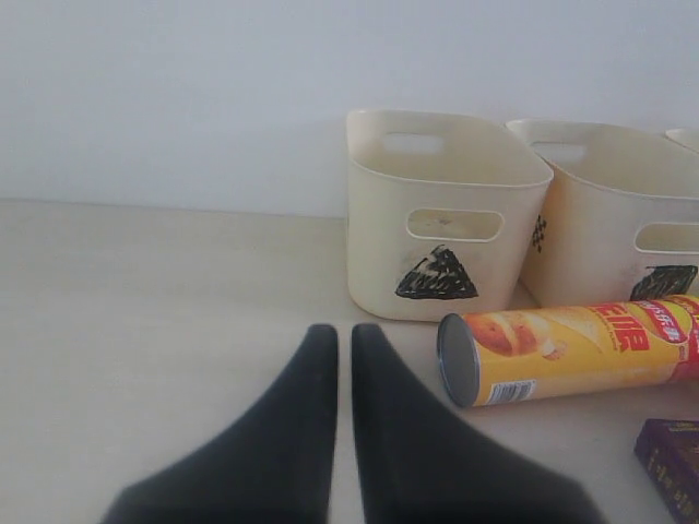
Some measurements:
(1) depth from camera for the triangle bin near column 437, row 209
Solution: Approx. 0.43 m
(2) depth from camera for the yellow tube near column 568, row 348
Solution: Approx. 0.39 m
(3) depth from camera for point column 430, row 402
Solution: Approx. 0.08 m
(4) depth from camera for point column 531, row 168
Solution: Approx. 0.50 m
(5) depth from camera for point column 671, row 489
Solution: Approx. 0.33 m
(6) depth from camera for point column 68, row 308
Solution: Approx. 0.47 m
(7) Would point column 630, row 118 be more than 0.8 m from the camera in this shot? True or false?
Solution: False
(8) Report the depth value at point column 310, row 380.
Solution: Approx. 0.09 m
